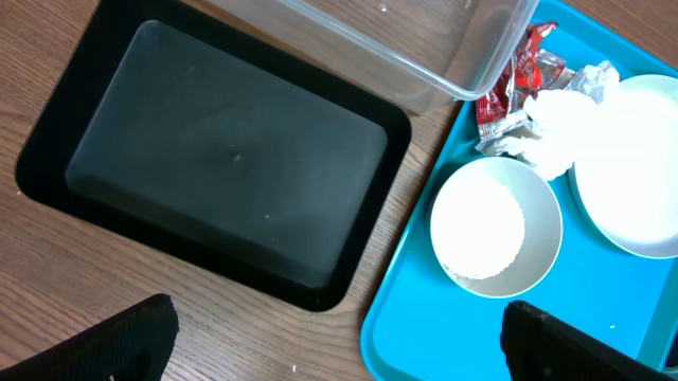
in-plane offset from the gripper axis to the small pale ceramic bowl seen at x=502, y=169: Right: 15 cm, down: 5 cm
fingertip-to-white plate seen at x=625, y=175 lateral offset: Right: 30 cm
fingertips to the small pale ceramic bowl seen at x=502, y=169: 27 cm
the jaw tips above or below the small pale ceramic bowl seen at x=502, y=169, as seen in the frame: Below
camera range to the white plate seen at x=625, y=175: 36 cm
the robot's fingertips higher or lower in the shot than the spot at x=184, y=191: Lower
